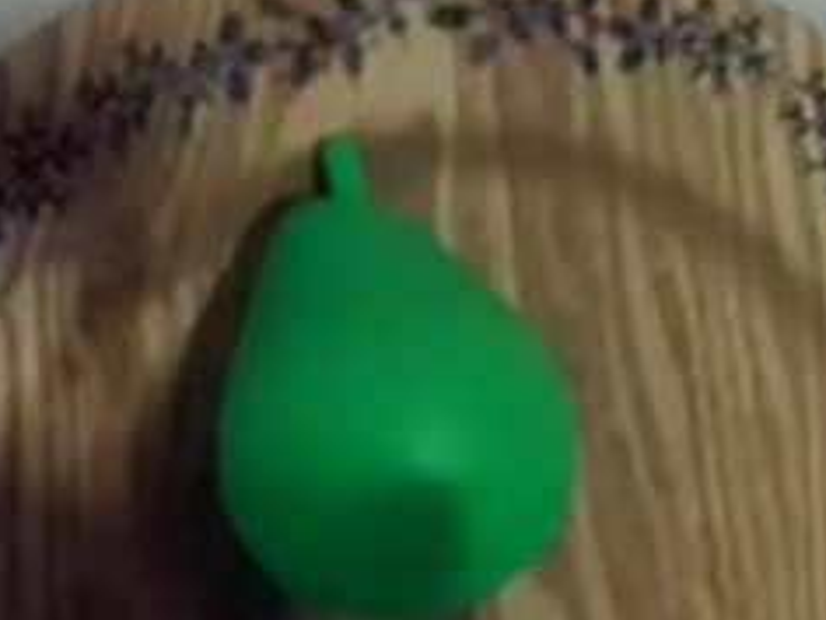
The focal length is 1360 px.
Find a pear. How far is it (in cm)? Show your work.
Pixel: (393, 411)
Opposite edges: (248, 299), (520, 577)
Size in the image = √((520 − 248)² + (577 − 299)²) = 389 px
Real size ≈ 7.5 cm
Depth = focal length × real size / size in the image = 1360 × 7.5 / 389 = 26.2 cm
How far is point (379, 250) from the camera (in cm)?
26.1
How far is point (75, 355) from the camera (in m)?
0.277
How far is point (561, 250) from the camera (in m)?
0.304
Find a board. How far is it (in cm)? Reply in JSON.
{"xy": [778, 481], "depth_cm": 31.7}
